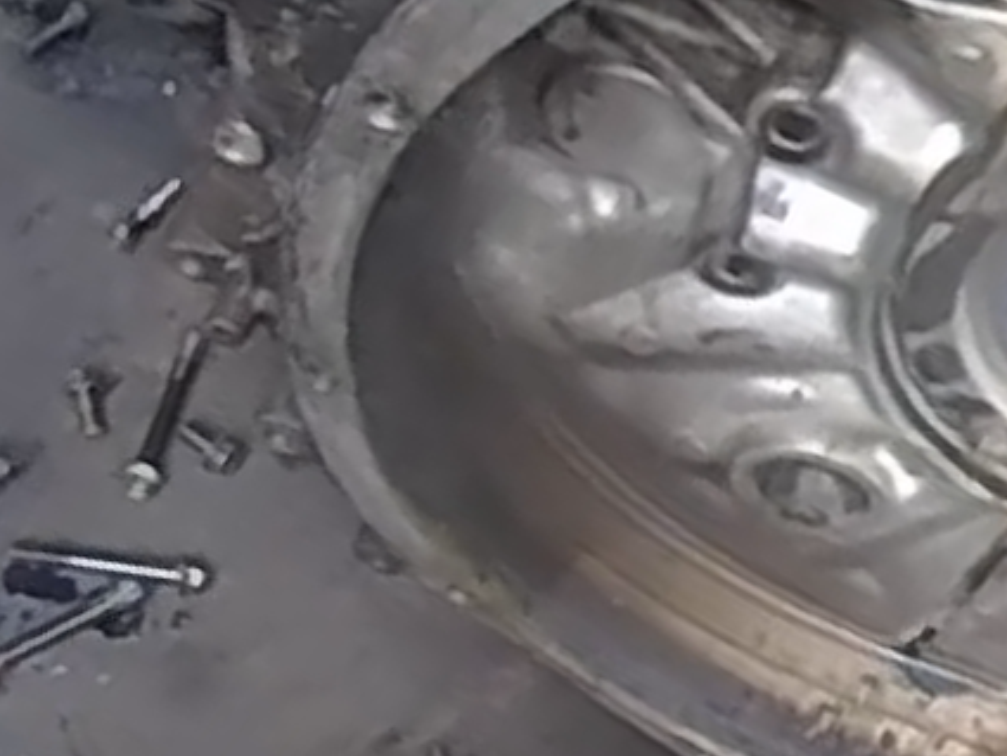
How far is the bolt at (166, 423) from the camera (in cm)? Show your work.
Opposite edges: (207, 332), (133, 500)
Real size ≈ 9.8 cm
Size in pixels = sqrt((207 - 133)^2 + (500 - 332)^2) = 184 px
Focal length ≈ 1730 px
Depth = focal length * real size / size in pixels = 1730 * 9.8 / 184 = 92.1 cm
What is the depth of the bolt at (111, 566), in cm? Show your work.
Opposite edges: (8, 555), (211, 573)
Real size ≈ 10.5 cm
Size in pixels = sqrt((211 - 8)^2 + (573 - 555)^2) = 204 px
Depth = focal length * real size / size in pixels = 1730 * 10.5 / 204 = 89.0 cm
